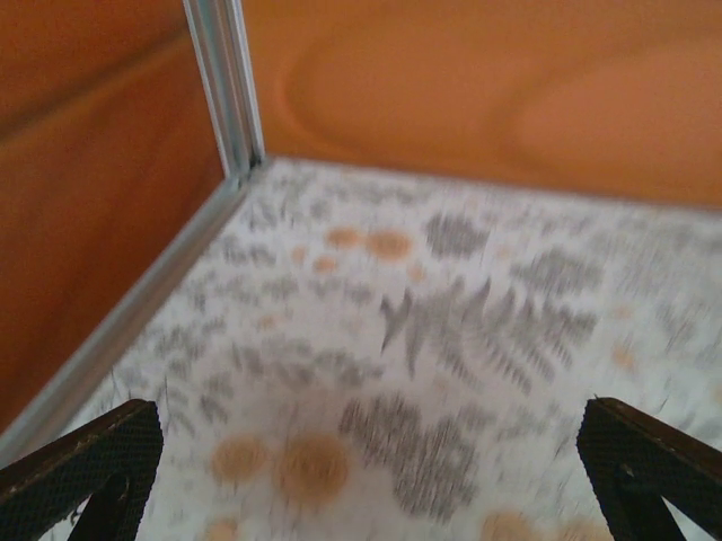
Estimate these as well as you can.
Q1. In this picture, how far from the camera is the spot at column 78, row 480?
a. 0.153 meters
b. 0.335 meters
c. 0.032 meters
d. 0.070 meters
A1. d. 0.070 meters

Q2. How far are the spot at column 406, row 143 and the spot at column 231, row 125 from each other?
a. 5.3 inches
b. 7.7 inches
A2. b. 7.7 inches

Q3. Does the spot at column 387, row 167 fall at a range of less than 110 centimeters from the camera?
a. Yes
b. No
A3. a. Yes

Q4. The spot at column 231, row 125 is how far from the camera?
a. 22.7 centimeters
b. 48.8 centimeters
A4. b. 48.8 centimeters

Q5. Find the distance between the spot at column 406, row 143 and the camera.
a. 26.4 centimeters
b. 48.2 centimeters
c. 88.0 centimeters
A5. b. 48.2 centimeters

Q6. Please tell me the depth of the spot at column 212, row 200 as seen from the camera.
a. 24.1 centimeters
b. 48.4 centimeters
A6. b. 48.4 centimeters

